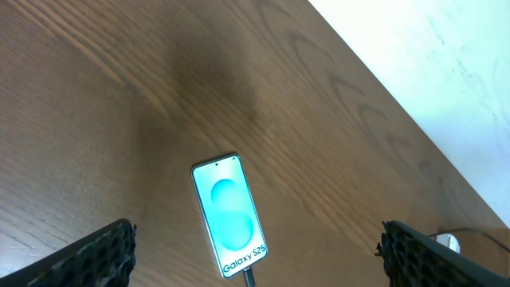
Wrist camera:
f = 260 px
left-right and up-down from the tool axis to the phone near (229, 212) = left: 3.6cm; down: 15.5cm
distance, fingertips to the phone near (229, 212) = 24.8cm
